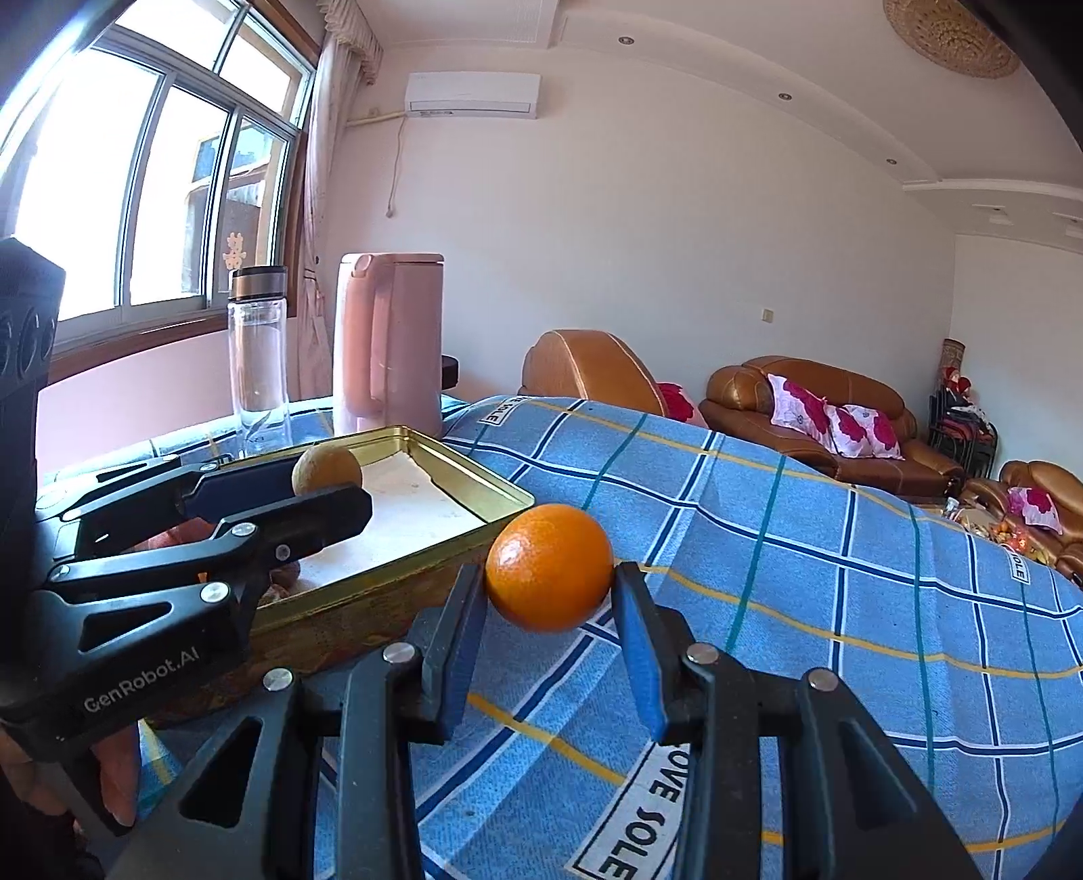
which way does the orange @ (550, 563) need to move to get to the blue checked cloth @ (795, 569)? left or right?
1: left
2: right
2
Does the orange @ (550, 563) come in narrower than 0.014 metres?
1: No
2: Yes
1
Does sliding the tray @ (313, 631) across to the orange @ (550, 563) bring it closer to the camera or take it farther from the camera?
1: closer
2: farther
1
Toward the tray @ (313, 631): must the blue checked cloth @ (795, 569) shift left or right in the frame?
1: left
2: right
1
